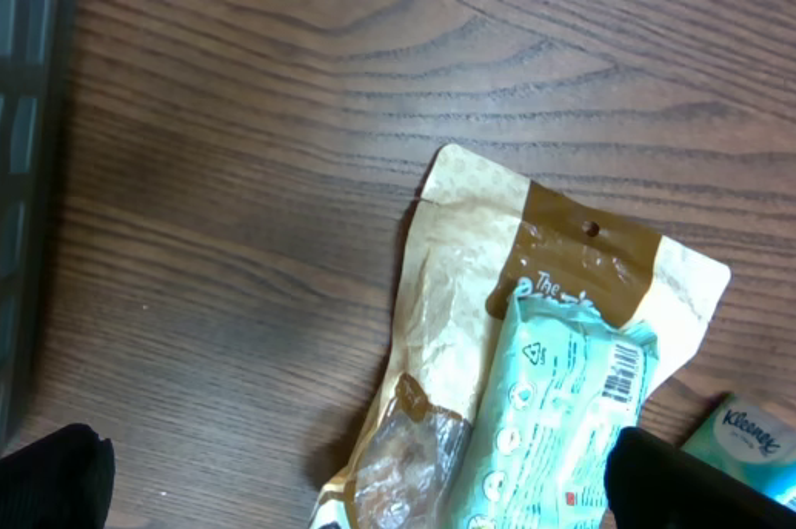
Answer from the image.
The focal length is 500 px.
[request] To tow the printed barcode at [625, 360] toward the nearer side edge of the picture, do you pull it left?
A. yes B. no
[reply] B
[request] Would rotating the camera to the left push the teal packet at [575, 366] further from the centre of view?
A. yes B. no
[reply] A
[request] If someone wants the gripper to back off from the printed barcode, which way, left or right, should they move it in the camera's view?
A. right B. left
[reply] B
